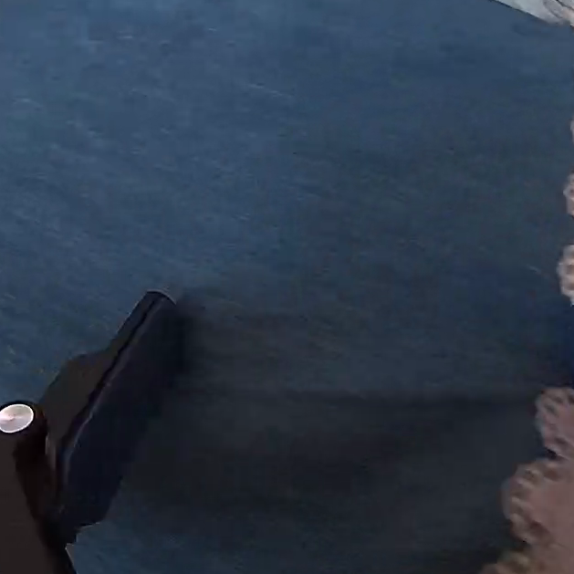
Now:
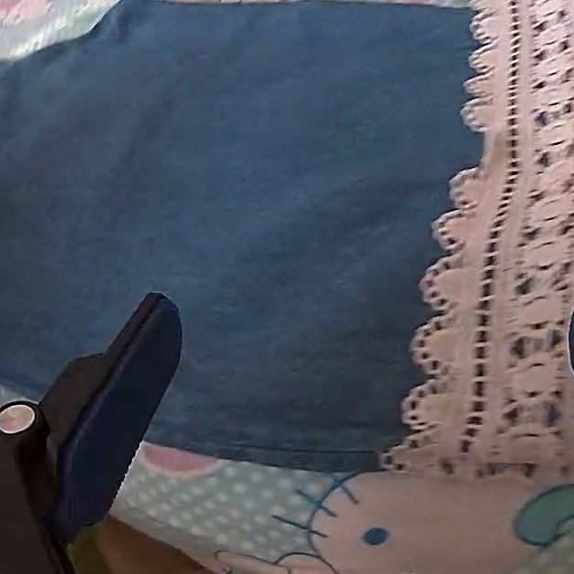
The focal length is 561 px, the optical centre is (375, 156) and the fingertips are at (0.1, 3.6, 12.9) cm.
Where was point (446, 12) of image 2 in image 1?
[534, 29]
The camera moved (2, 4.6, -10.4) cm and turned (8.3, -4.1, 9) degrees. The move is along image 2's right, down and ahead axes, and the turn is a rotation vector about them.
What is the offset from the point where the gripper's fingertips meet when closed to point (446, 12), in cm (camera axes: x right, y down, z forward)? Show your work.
Same point in image 1: (534, 29)
Lens distortion: small
Corrected for the turn = (534, 29) rotated by (-8.3, 4.1, -9) degrees = (558, 84)
Parallax in x = 558 − 446 = 112 px
Pixels from centre = 558 − 375 = 183 px
Depth = (focal length × move right − pixels from centre × move ahead) ÷ parallax = (561 × 2 − 183 × (-10.4)) ÷ 112 = (1122 − (-1903.2)) ÷ 112 = 3025.2 ÷ 112 = 27.0 cm
Right of the camera ≈ 3.5 cm
Down from the camera ≈ -7.1 cm
From the fingertips = (right, down, depth) − fingertips = (3.5, -7.1, 27.0) − (0.1, 3.6, 12.9) = (3.4, -10.7, 14.1) cm
Between the fingers? no
